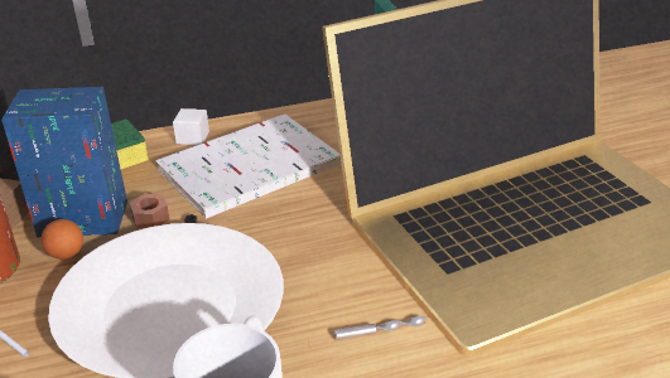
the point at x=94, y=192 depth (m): 0.889
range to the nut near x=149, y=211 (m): 0.922
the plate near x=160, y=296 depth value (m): 0.829
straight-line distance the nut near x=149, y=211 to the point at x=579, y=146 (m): 0.521
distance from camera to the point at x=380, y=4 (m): 2.073
